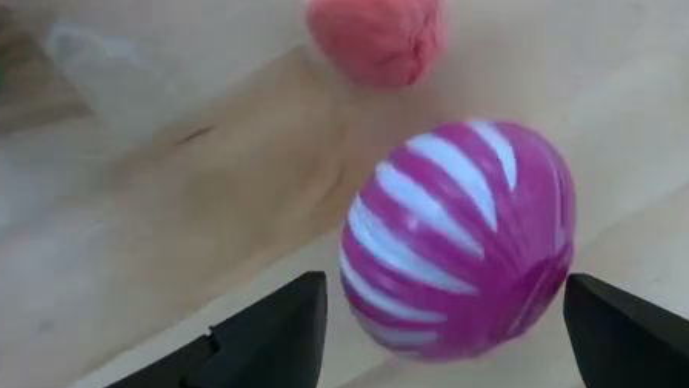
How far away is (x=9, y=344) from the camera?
0.134m

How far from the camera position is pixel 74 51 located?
11.7cm

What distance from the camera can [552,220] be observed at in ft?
0.298

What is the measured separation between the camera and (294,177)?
5.00 inches

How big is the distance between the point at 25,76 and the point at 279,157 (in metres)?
0.057

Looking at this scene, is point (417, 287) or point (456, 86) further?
point (456, 86)

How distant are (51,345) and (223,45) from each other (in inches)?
3.49

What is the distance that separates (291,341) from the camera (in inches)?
3.20

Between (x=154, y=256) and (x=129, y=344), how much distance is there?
26 millimetres

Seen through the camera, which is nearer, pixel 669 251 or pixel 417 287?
pixel 417 287

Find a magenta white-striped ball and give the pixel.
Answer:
[456,239]

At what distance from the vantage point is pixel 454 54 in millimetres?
117

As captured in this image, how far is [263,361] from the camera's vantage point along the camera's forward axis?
71mm

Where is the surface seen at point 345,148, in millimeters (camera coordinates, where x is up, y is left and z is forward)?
(11, -1, 125)

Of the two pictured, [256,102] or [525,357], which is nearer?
[256,102]

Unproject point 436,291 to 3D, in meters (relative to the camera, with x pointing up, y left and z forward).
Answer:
(-0.017, -0.016, 0.086)

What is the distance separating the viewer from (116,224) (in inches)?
5.03

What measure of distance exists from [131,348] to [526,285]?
10.5 centimetres
